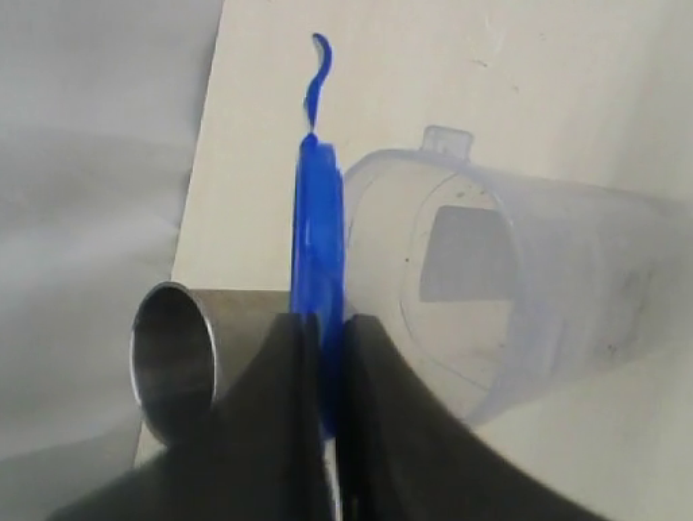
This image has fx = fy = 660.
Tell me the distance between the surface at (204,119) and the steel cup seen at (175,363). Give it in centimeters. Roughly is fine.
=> 24 centimeters
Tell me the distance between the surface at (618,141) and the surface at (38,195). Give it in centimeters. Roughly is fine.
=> 40 centimeters
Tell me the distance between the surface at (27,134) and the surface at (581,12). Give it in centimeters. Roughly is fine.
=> 38 centimeters
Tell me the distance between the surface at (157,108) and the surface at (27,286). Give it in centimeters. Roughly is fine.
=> 17 centimeters
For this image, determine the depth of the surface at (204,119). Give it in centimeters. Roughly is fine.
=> 55 centimeters
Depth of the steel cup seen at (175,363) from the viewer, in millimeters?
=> 403 millimeters
